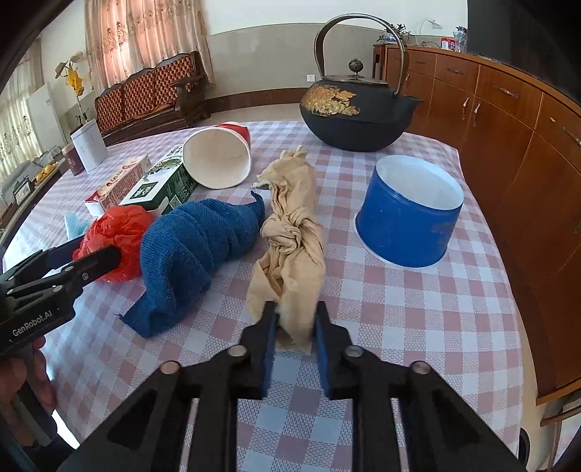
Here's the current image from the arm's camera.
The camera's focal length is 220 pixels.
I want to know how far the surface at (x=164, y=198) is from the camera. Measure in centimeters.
17.9 centimeters
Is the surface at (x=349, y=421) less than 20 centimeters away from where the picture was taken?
Yes
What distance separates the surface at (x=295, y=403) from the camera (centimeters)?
9.6 centimeters
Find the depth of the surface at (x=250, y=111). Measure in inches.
77.6 inches
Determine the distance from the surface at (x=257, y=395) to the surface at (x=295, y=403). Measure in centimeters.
4.6 centimeters
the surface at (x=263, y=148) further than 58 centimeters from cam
No
